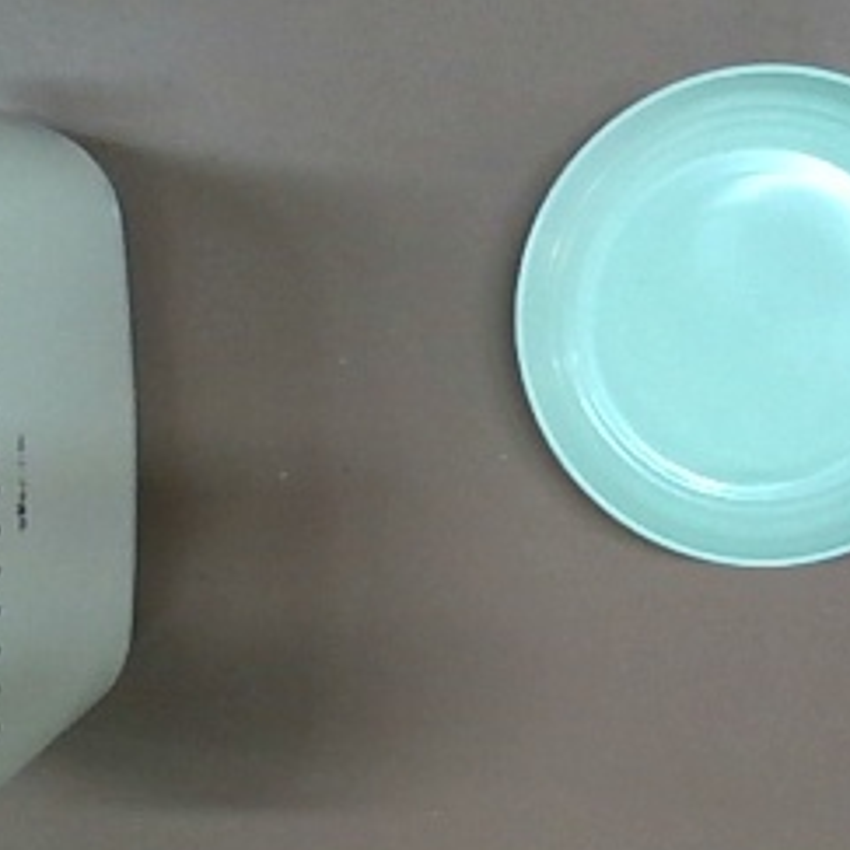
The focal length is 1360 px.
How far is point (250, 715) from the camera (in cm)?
58.1
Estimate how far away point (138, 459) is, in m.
0.57
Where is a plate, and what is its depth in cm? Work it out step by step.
Position in the image: (767, 299)
Edge pixels: (766, 68), (766, 564)
Size in the image = 564 − 68 = 496 px
True size ≈ 19.7 cm
Depth = focal length × true size ÷ size in the image = 1360 × 19.7 ÷ 496 = 54.0 cm
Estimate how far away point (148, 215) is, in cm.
55.6
